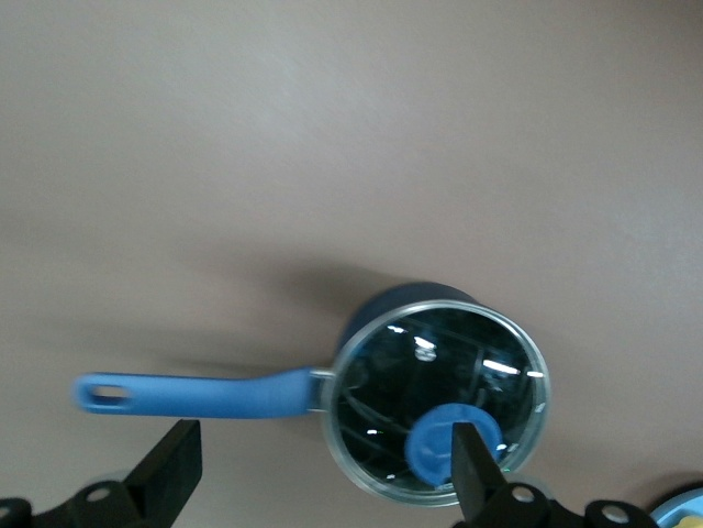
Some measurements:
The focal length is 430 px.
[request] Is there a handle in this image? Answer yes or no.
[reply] Yes
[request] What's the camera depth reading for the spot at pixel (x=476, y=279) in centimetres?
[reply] Its depth is about 38.2 cm.
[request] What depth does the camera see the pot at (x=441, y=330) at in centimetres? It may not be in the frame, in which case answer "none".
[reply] I'd estimate 29.5 cm.
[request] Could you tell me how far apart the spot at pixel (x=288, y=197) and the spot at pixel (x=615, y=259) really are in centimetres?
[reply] Approximately 30.0 cm.
